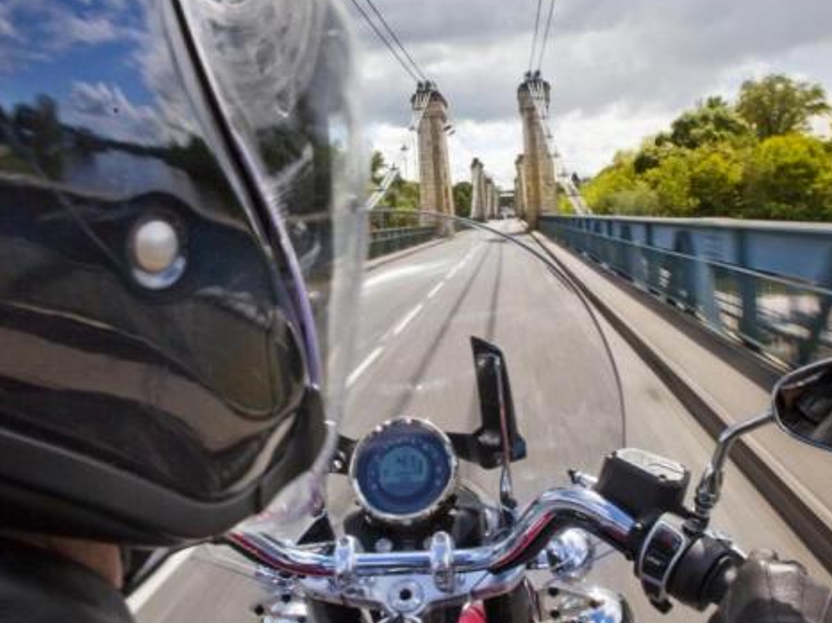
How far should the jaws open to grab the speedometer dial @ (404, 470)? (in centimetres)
11.5 cm
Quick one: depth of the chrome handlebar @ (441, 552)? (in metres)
0.932 m
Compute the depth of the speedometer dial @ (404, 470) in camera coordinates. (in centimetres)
107.1 cm
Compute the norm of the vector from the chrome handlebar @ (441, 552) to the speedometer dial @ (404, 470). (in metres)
0.154 m
